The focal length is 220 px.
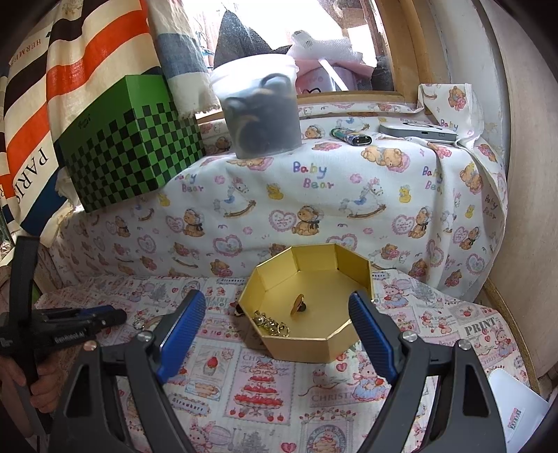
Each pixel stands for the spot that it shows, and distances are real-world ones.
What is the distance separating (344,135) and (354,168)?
0.183 ft

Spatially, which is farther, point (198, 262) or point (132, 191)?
point (198, 262)

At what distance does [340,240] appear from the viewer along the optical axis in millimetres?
229

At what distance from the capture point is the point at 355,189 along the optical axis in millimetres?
186

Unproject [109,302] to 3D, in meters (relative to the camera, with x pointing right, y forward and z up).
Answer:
(-0.267, 0.248, -0.108)

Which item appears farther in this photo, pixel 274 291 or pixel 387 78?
pixel 387 78

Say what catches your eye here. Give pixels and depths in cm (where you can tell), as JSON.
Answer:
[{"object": "lighter", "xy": [351, 137], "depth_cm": 18.9}, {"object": "striped towel", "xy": [45, 80]}]

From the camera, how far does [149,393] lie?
0.043m

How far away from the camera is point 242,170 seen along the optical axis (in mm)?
197

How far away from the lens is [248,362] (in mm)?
167

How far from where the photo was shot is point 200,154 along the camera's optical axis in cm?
28.3

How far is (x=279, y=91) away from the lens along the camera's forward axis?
172mm

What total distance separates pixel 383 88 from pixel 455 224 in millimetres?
271

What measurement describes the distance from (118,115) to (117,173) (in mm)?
68

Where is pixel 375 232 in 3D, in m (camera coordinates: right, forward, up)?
(0.106, 0.214, 0.002)

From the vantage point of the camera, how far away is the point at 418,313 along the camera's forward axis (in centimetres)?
17.7

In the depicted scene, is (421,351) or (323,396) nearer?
(421,351)

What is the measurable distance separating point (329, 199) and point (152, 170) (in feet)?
0.589
